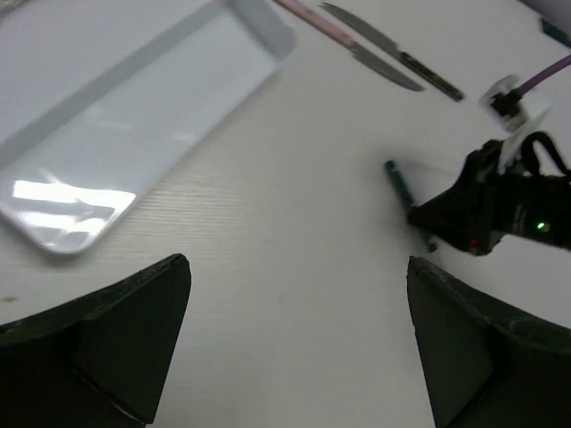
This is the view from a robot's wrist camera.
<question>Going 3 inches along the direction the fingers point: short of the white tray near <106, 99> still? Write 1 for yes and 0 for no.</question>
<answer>1</answer>
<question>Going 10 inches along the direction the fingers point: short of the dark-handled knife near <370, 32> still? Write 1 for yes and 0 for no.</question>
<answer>1</answer>
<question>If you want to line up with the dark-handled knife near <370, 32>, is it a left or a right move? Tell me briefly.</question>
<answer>Right, that's it.</answer>
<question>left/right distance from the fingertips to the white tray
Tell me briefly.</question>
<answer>Close to 6.1 inches left.</answer>
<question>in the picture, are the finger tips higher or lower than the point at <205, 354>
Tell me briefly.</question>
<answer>The finger tips are higher in the picture.</answer>
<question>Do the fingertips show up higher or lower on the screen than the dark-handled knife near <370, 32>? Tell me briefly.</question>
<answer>The fingertips are lower in the picture.</answer>
